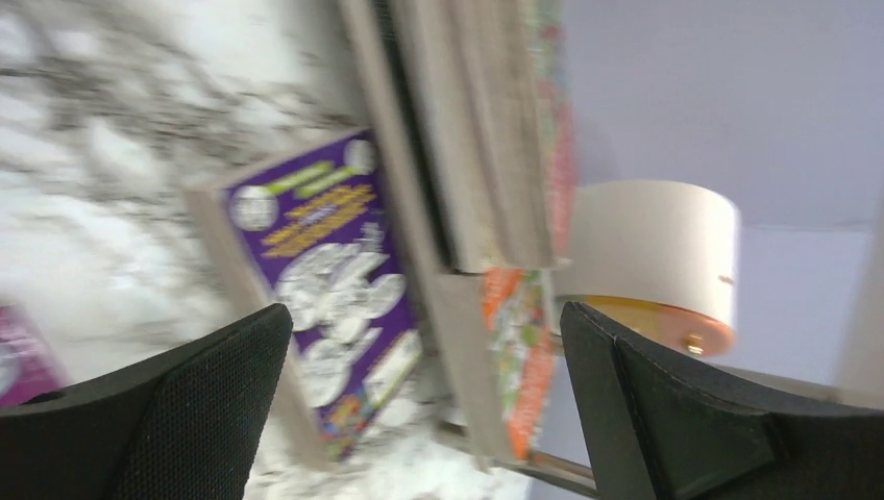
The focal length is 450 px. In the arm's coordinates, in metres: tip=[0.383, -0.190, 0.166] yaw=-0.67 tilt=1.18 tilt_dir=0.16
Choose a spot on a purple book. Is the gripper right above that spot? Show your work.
Purple book: pixel (28, 375)
Spot straight below the gripper: (170, 273)
Offset right in the image ≈ -0.064 m
Offset up in the image ≈ -0.027 m
Image right, in the arm's axes = (cos(yaw), sin(yaw)) = (cos(-0.67), sin(-0.67)) = (0.784, -0.621)
Image up, in the arm's axes = (-sin(yaw), cos(yaw)) = (0.621, 0.784)
Move = offset right × image right + offset up × image up = -0.064 × (0.784, -0.621) + (-0.027) × (0.621, 0.784) = (-0.067, 0.019) m
New position = tip + move = (0.383, -0.190) + (-0.067, 0.019) = (0.316, -0.171) m
Distance to move = √((-0.067)² + 0.019²) = 0.070 m
Lined up (within 0.02 m)? 0.070 ≥ 0.02, so no
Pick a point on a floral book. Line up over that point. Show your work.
Floral book: pixel (290, 216)
Spot straight below the gripper: (170, 273)
Offset right in the image ≈ 0.052 m
Offset up in the image ≈ 0.027 m
Image right, in the arm's axes = (cos(yaw), sin(yaw)) = (cos(-0.67), sin(-0.67)) = (0.784, -0.621)
Image up, in the arm's axes = (-sin(yaw), cos(yaw)) = (0.621, 0.784)
Move = offset right × image right + offset up × image up = 0.052 × (0.784, -0.621) + 0.027 × (0.621, 0.784) = (0.058, -0.011) m
New position = tip + move = (0.383, -0.190) + (0.058, -0.011) = (0.441, -0.201) m
Distance to move = √(0.058² + (-0.011)²) = 0.059 m
Lined up before the move (within 0.02 m)? 0.059 ≥ 0.02, so no
